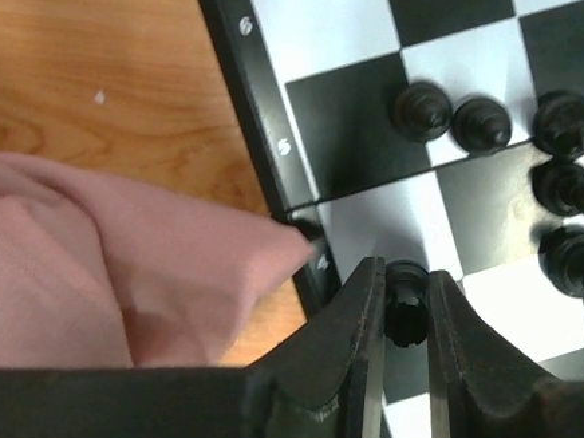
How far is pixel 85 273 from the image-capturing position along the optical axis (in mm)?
145

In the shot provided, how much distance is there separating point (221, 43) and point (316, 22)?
0.025 metres

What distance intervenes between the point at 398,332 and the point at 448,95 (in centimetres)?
6.2

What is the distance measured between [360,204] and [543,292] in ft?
0.192

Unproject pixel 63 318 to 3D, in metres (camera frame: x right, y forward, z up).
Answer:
(-0.049, 0.141, -0.022)

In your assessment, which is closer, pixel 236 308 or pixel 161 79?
pixel 236 308

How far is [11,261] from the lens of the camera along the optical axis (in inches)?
5.29

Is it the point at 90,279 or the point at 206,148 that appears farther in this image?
the point at 206,148

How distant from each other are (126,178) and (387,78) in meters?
0.074

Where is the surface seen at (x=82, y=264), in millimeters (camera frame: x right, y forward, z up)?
(-47, 146, -10)

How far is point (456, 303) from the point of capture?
11.0cm

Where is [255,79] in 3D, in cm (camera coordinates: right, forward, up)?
(-0.9, 15.3, 3.6)

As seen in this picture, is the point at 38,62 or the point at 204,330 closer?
the point at 204,330

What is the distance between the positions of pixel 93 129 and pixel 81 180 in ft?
0.078

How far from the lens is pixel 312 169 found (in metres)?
0.156

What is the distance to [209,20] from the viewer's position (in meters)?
0.153

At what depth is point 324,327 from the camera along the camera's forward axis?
0.100m

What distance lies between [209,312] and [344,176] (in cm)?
4.9

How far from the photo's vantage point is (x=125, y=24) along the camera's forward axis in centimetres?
17.0

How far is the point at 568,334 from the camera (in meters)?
0.158

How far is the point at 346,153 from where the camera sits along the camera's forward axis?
15.4 centimetres
